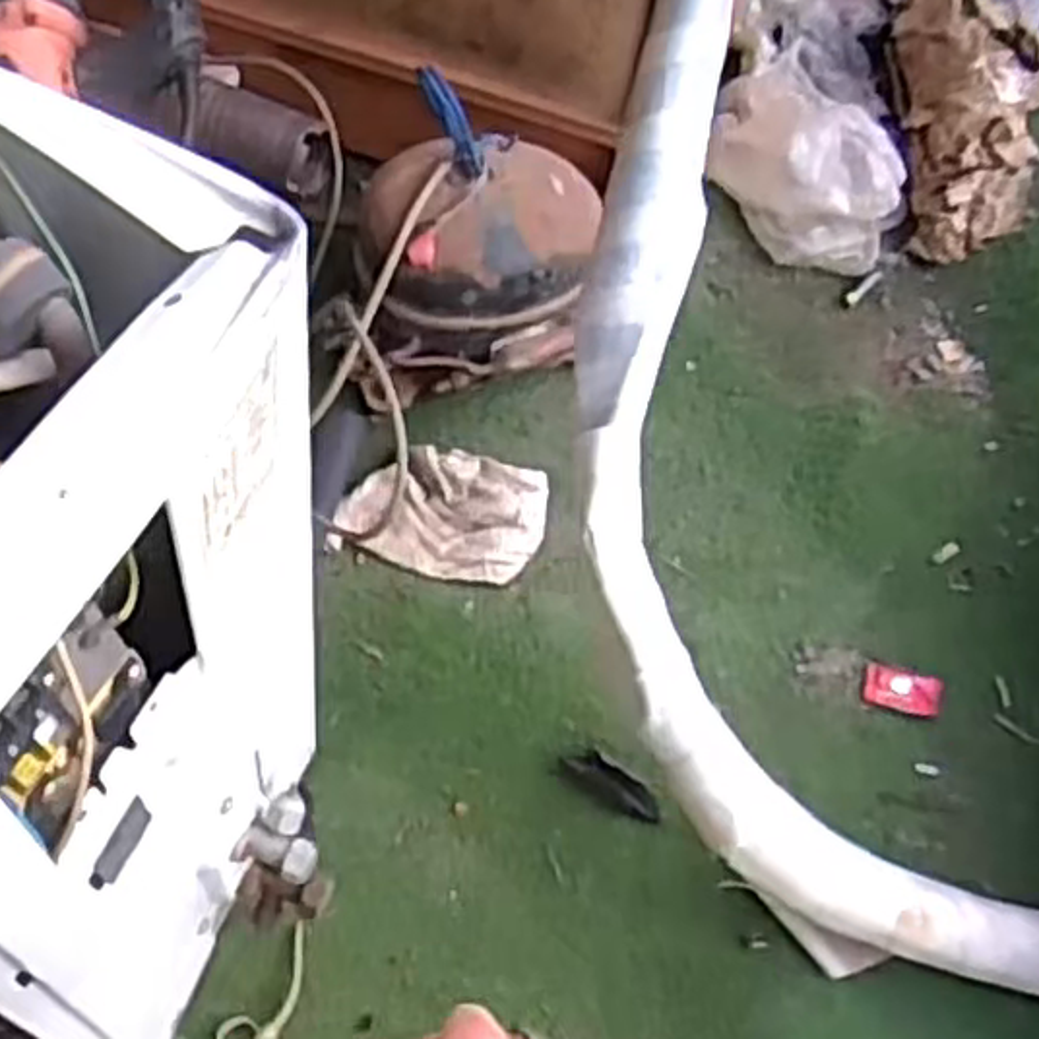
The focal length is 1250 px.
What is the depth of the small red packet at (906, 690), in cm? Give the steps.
Edges: (861, 680), (942, 700)
True size: about 5.7 cm
Size in pixels = sqrt((942 - 861)^2 + (700 - 680)^2) = 83 px
Depth = focal length * true size / size in pixels = 1250 * 5.7 / 83 = 85.8 cm
